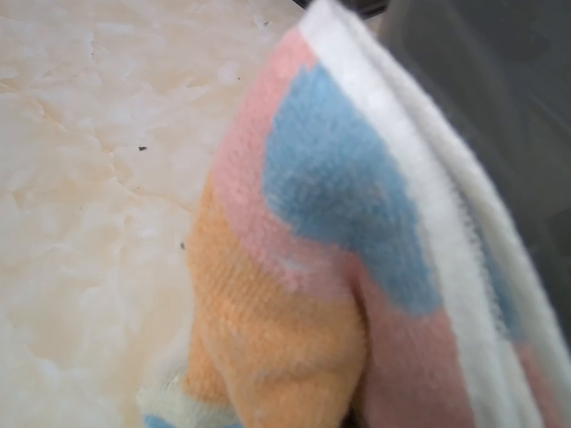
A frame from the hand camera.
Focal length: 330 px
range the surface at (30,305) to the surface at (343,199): 13.6 cm
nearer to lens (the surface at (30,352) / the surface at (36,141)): The surface at (30,352)
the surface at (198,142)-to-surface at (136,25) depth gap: 5.0 cm
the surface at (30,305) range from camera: 13.0 cm
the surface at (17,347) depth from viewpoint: 12.2 cm
